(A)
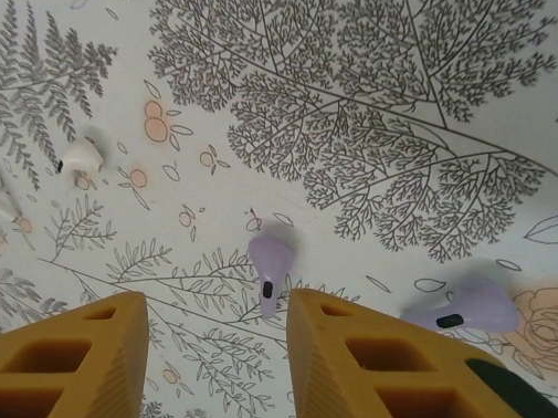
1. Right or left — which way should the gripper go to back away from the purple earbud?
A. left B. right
A
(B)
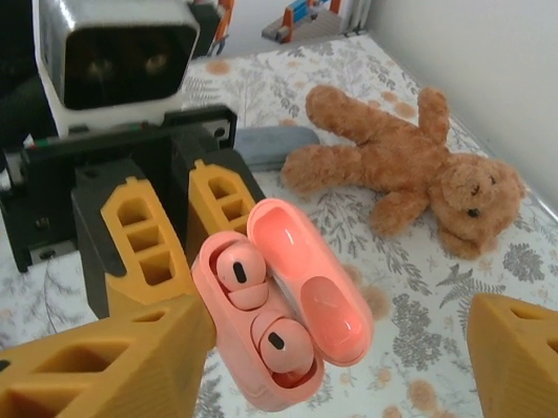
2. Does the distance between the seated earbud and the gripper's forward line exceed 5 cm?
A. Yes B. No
B
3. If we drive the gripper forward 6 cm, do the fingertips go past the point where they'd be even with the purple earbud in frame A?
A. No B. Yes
B
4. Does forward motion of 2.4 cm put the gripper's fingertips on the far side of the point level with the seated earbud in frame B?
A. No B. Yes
A
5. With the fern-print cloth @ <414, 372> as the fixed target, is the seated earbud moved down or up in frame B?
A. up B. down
B
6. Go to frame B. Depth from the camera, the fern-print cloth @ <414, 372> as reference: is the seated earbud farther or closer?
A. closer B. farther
A
